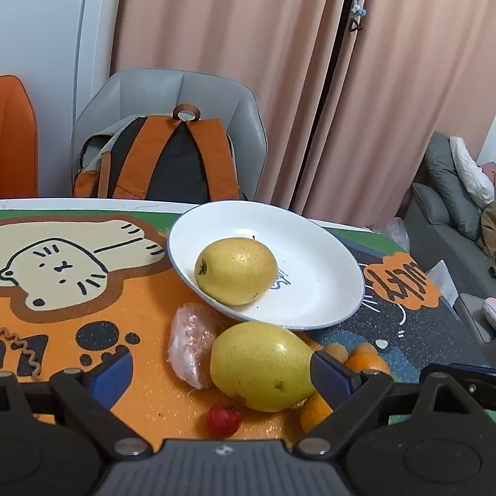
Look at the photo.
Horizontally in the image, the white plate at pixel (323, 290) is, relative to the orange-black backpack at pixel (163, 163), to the right.
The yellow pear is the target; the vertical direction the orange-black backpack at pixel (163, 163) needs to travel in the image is down.
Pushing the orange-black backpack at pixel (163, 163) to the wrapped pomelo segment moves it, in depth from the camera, closer
